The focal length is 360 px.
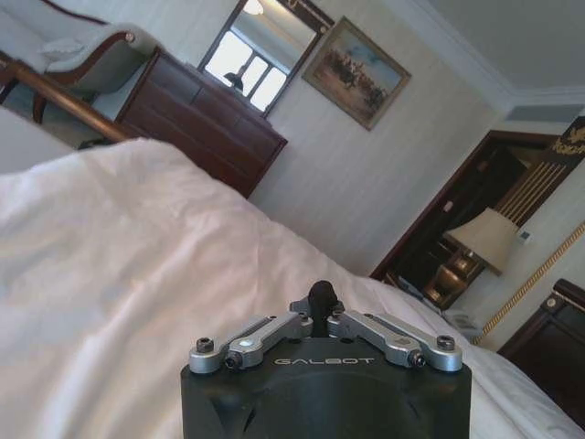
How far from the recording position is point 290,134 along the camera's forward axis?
324.9cm

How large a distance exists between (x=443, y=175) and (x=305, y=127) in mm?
1438

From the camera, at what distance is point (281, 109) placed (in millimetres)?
3171

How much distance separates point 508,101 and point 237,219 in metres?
3.347

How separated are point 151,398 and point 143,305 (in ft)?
0.486

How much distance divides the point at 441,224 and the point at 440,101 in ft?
3.760

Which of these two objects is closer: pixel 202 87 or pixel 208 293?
pixel 208 293

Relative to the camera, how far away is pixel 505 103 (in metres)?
3.361

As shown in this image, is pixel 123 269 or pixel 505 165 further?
pixel 505 165

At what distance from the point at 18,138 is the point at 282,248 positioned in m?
0.857

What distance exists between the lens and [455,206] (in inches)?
134.43

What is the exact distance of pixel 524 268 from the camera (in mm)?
2243

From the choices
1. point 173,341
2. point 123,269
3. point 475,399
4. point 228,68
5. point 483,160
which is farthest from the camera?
point 483,160

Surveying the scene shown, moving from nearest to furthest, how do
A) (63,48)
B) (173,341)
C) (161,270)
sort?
(173,341), (161,270), (63,48)

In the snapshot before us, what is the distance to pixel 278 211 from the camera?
3.456 meters

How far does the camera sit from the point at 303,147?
3296 mm

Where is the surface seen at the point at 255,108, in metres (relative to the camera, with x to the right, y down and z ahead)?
(-0.337, -1.013, 3.129)

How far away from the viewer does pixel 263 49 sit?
2.997 metres

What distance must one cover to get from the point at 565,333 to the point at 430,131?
83.59 inches

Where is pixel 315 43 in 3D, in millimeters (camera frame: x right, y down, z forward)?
(181, -1529, 3023)

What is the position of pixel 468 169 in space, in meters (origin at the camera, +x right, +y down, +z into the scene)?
(1.643, -0.523, 3.392)

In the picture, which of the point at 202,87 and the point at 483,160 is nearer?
the point at 202,87

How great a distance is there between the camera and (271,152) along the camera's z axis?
2818 mm
